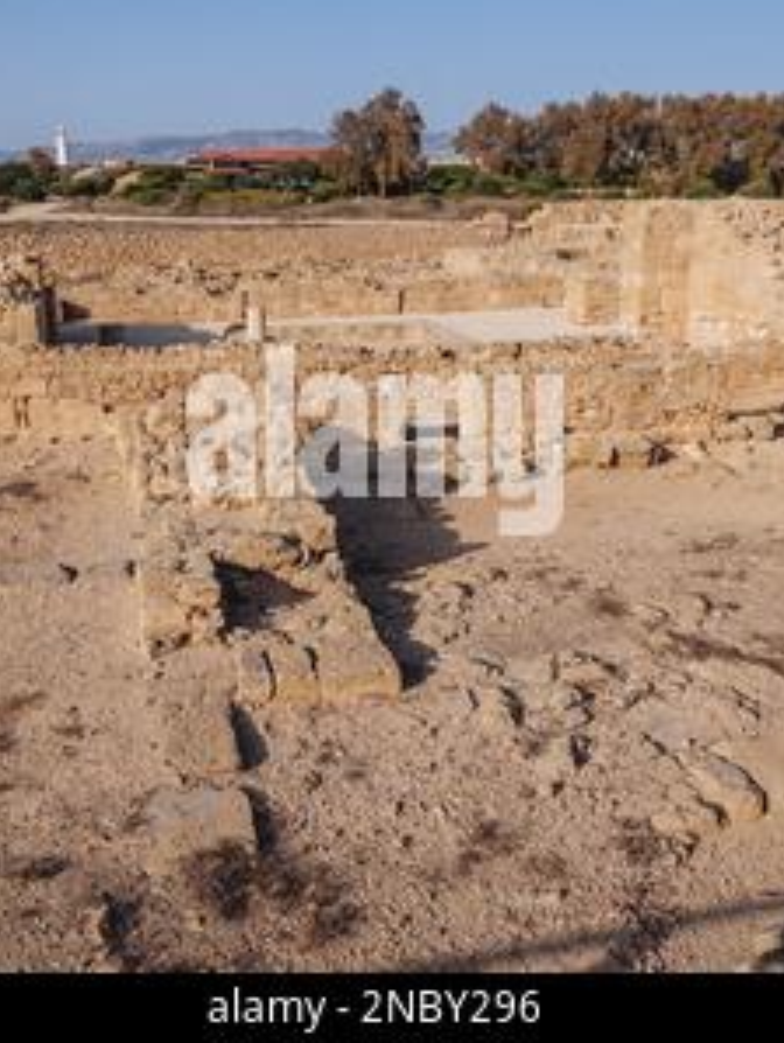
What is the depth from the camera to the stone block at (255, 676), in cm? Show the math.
Opposite edges: (253, 646), (257, 706)
Real size parallel to the image plane: about 31.5 cm
Apparent size = sqrt((257 - 253)^2 + (706 - 646)^2) = 60 px
Focal length: about 1120 px
Depth = focal length * real size / apparent size = 1120 * 31.5 / 60 = 588.0 cm
